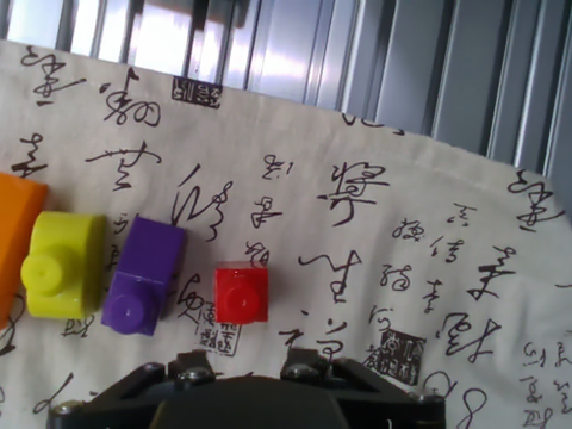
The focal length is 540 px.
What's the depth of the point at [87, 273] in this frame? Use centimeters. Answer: Somewhere near 30.4 cm.
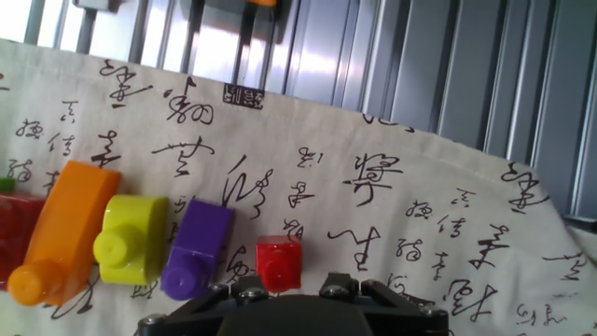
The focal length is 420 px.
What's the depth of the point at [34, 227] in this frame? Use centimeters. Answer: Somewhere near 28.9 cm.
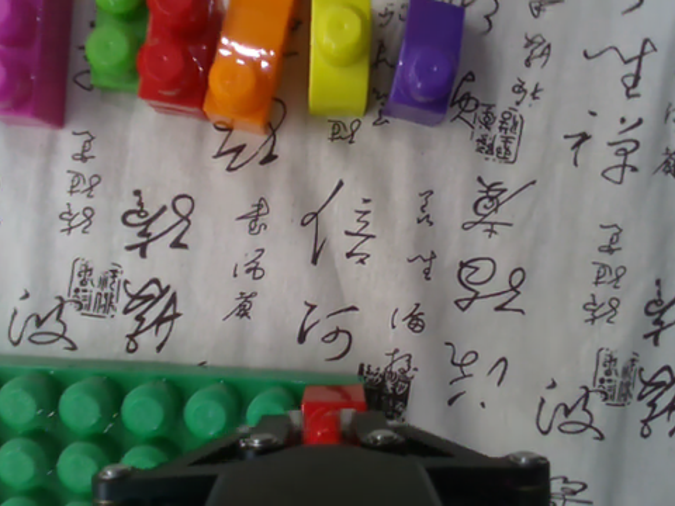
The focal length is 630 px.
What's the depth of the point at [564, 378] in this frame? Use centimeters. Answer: Somewhere near 37.0 cm.
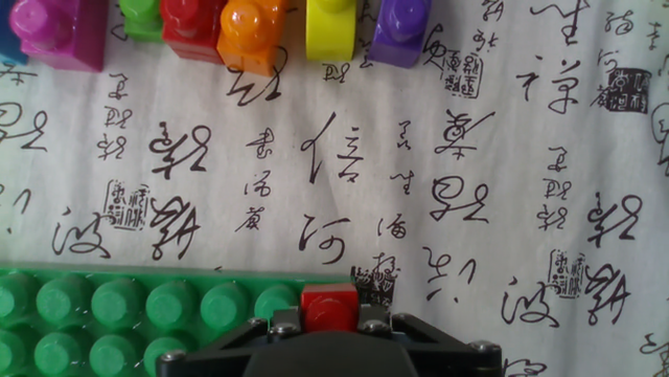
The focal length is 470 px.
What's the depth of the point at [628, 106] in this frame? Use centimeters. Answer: Somewhere near 33.2 cm.
